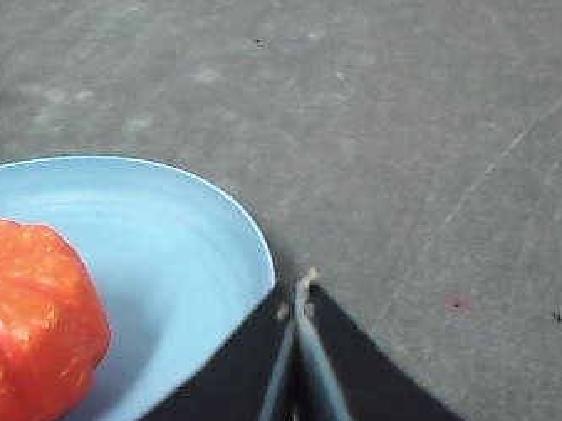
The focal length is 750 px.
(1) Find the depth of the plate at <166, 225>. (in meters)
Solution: 0.337 m
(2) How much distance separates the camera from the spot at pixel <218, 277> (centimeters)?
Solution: 31.0 cm
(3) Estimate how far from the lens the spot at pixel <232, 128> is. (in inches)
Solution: 16.3 in
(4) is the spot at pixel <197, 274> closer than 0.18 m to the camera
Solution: no
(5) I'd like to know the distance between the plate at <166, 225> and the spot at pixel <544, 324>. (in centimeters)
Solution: 16.2 cm
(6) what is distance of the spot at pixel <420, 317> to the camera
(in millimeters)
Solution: 292 mm
